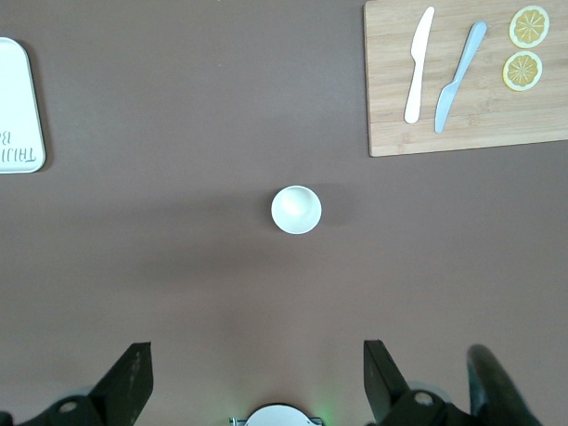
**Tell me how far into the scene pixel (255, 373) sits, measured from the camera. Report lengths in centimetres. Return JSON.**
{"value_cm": 70.9}

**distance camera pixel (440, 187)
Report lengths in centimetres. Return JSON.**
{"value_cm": 62.1}

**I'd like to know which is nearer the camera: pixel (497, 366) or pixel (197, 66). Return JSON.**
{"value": "pixel (497, 366)"}

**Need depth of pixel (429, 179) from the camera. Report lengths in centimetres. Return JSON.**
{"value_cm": 61.9}

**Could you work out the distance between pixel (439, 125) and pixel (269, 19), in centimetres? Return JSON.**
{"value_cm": 32.5}

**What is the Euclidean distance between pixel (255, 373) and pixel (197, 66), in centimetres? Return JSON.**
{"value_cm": 58.0}

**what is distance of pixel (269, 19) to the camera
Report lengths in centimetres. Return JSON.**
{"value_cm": 57.4}

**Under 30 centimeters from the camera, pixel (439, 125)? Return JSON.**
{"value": false}

